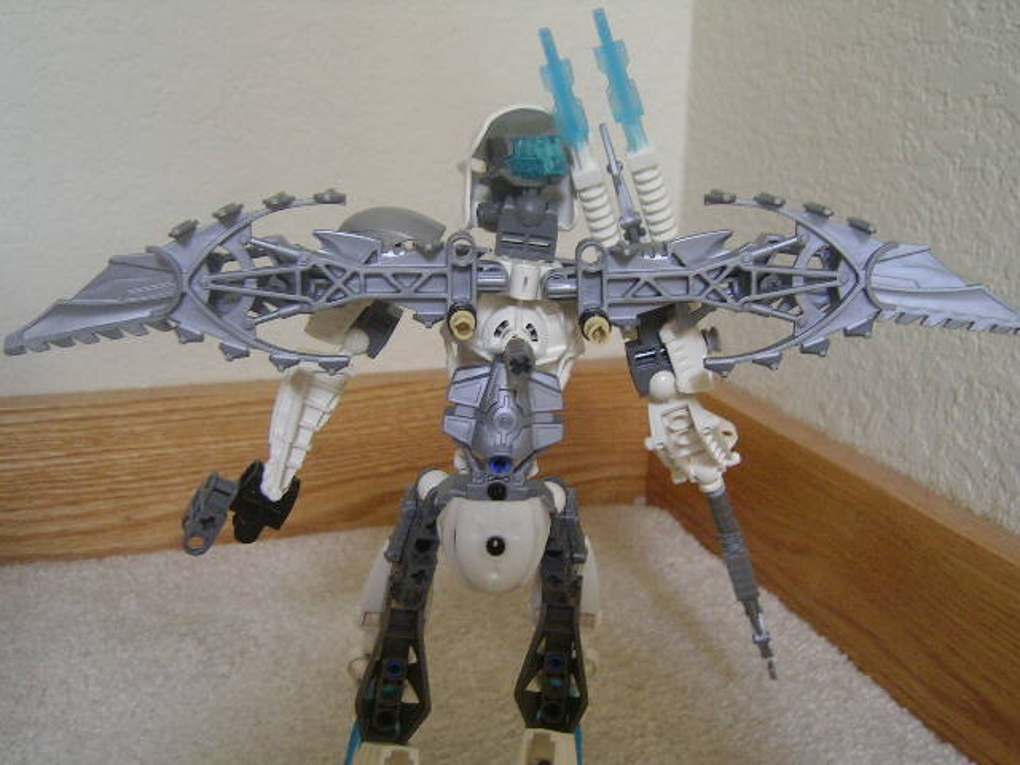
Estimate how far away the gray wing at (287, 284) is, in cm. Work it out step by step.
Opposite edges: (4, 350), (503, 272)
Actual size ≈ 14.0 cm
Size in the image = sqrt((503 - 4)^2 + (350 - 272)^2) = 505 px
Focal length ≈ 1060 px
Distance from the camera = focal length * actual size / size in the image = 1060 * 14.0 / 505 = 29.4 cm
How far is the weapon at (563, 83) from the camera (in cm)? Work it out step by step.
Opposite edges: (544, 27), (580, 152)
Actual size ≈ 3.7 cm
Size in the image = sqrt((580 - 544)^2 + (152 - 27)^2) = 130 px
Distance from the camera = focal length * actual size / size in the image = 1060 * 3.7 / 130 = 30.2 cm
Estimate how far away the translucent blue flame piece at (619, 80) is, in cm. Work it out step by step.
Opposite edges: (598, 8), (639, 150)
Actual size ≈ 4.2 cm
Size in the image = sqrt((639 - 598)^2 + (150 - 8)^2) = 148 px
Distance from the camera = focal length * actual size / size in the image = 1060 * 4.2 / 148 = 30.1 cm
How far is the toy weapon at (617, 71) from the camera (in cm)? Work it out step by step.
Opposite edges: (598, 8), (638, 150)
Actual size ≈ 4.2 cm
Size in the image = sqrt((638 - 598)^2 + (150 - 8)^2) = 148 px
Distance from the camera = focal length * actual size / size in the image = 1060 * 4.2 / 148 = 30.1 cm
